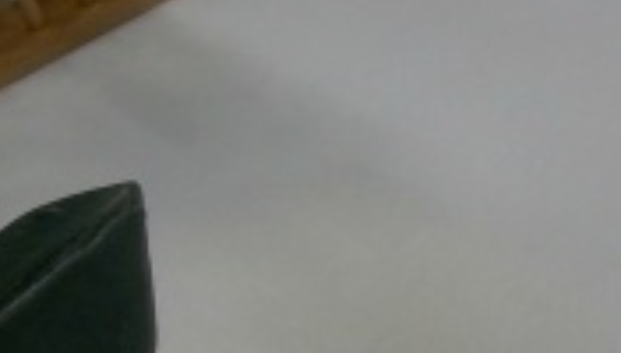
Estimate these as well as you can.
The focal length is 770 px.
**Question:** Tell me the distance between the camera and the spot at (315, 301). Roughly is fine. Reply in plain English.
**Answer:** Close to 288 mm.

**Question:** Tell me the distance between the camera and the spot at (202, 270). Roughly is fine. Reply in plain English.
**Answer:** Close to 311 mm.

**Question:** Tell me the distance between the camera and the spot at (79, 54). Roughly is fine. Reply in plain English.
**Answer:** Close to 441 mm.

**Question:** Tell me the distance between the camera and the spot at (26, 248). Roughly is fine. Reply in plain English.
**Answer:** Close to 78 mm.

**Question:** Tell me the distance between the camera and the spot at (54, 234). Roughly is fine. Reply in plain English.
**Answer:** Close to 80 mm.

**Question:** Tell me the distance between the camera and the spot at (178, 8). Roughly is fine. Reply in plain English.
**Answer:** Close to 460 mm.

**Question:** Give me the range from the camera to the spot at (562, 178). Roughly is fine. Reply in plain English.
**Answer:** 308 mm from the camera.

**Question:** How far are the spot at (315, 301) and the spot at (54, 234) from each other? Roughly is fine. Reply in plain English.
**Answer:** Roughly 214 mm in a straight line.

